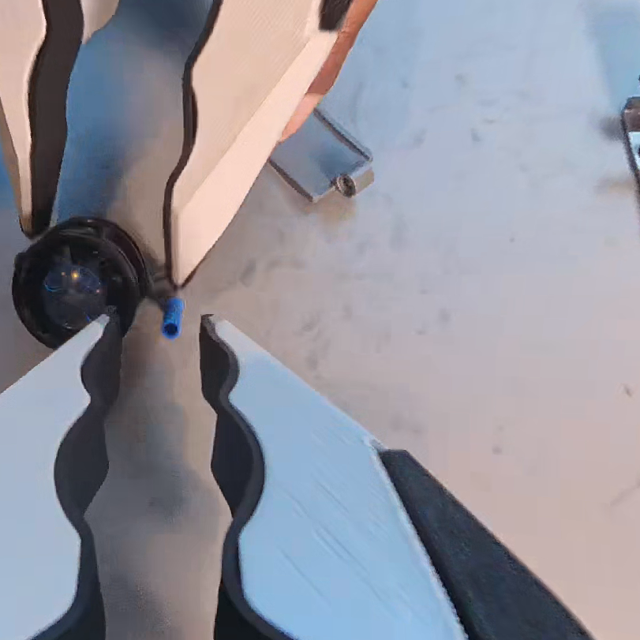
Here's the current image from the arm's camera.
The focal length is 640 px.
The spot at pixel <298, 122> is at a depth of 17.4 centimeters.
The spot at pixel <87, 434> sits 9.4 centimeters from the camera.
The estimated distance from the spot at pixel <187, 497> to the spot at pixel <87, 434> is 7.4 centimeters.
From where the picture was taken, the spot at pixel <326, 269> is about 19.4 centimeters away.
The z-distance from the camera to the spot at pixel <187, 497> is 16.2 centimeters.
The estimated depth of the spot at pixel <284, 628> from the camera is 6.7 centimeters.
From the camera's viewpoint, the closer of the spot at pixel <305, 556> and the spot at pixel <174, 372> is the spot at pixel <305, 556>.
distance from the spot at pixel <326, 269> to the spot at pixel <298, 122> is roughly 4.2 centimeters
